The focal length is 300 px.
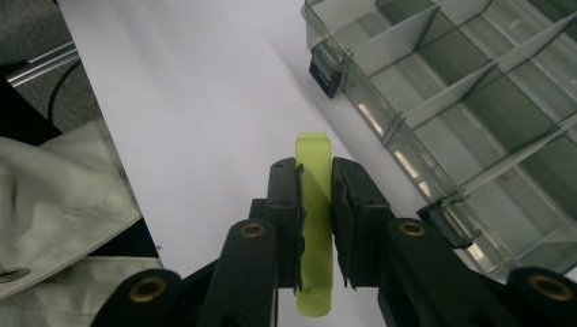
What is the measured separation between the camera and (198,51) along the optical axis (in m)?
0.227

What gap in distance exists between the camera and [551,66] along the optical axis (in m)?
0.199

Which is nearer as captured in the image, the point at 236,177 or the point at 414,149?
the point at 414,149

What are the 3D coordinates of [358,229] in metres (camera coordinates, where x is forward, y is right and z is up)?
(0.073, 0.017, -0.016)

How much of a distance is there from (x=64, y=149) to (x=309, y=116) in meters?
0.275

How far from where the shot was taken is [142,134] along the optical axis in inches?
8.17

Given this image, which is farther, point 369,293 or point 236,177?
point 236,177

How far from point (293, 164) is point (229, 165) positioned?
0.110 meters

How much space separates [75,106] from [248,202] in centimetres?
106.2

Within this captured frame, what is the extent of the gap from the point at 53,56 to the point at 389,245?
4.267 ft

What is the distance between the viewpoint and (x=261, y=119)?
205 mm

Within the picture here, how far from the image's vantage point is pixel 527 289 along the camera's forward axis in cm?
5.3

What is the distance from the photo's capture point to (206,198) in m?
0.190

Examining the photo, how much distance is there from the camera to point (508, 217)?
0.573 ft

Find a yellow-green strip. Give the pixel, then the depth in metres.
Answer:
[313, 225], 0.091 metres

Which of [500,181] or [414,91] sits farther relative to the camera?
[414,91]

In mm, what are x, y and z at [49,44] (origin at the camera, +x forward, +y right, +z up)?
(1037, -842, 420)

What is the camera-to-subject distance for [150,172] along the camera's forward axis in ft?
0.651
